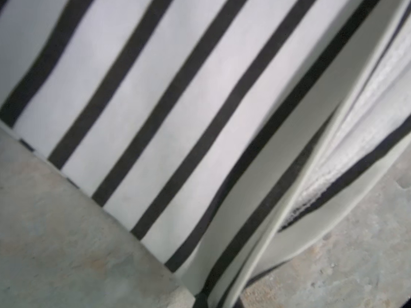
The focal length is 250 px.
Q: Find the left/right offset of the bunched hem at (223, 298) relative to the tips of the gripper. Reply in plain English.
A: 0.3cm to the right, approximately.
